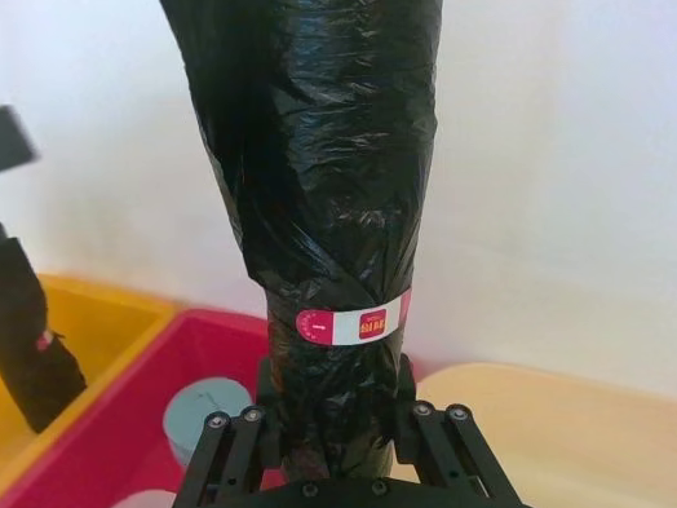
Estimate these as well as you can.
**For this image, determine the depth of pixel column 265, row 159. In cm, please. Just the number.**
9.9

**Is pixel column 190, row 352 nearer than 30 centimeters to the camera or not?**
no

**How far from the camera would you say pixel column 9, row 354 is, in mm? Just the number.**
319

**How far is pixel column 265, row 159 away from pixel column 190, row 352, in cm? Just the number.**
30.2

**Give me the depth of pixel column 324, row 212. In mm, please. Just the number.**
104

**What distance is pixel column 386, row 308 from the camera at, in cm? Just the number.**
12.6

